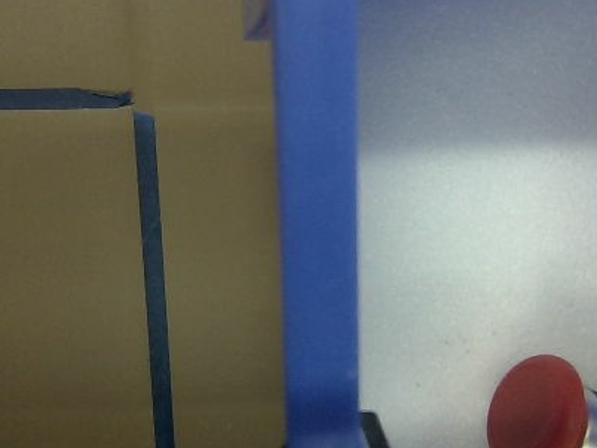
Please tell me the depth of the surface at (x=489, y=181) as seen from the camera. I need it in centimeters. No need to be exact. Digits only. 32
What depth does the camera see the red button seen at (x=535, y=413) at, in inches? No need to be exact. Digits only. 12
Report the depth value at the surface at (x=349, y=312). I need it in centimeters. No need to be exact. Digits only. 11
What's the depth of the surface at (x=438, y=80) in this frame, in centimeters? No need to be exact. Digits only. 31
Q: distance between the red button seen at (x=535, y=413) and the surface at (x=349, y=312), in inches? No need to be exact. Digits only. 9
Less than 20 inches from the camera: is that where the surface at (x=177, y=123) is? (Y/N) Y
